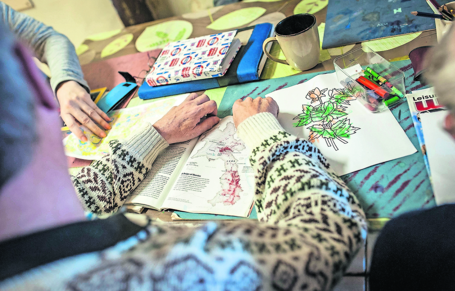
how far away is the open book at <200, 176> from the yellow paper at <118, 127> Answer: 262 mm
What depth would a depth sensor at the camera report for the white paper at <359, 141>? Answer: 480 mm
Along whichever side is longest, how long is the blue notebook cover at <234, 73>? Answer: 307 mm
In the actual world, the white paper at <359, 141> is how far from the blue notebook cover at <234, 73>? Answer: 290 mm
